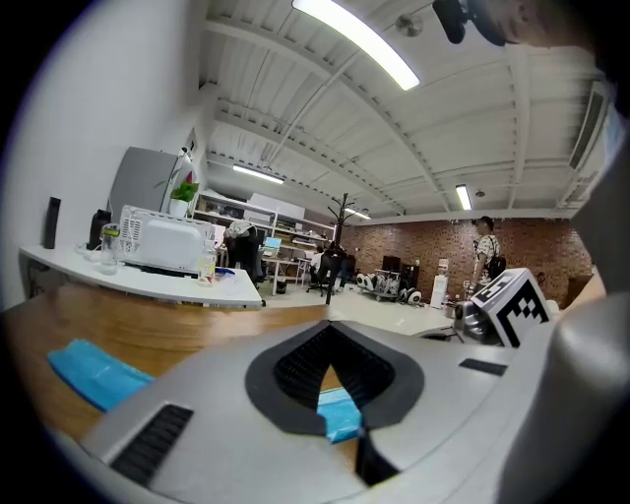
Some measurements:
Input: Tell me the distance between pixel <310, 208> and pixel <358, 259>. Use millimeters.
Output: 2468 millimeters
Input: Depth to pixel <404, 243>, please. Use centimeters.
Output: 425.0 centimeters
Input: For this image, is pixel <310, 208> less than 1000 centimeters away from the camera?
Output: yes
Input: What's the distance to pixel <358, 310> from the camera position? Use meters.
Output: 2.558 meters
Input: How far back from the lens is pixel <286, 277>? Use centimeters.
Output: 355.1 centimeters
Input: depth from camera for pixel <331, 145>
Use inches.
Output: 90.8 inches
